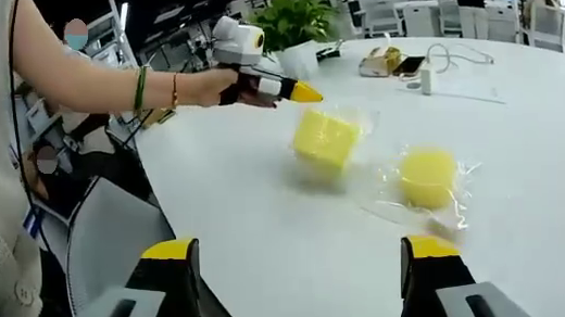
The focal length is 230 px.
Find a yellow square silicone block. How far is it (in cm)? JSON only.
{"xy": [326, 137], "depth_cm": 34.5}
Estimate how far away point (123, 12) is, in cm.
306.3
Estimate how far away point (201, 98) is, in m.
0.337
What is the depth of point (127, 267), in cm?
21.0
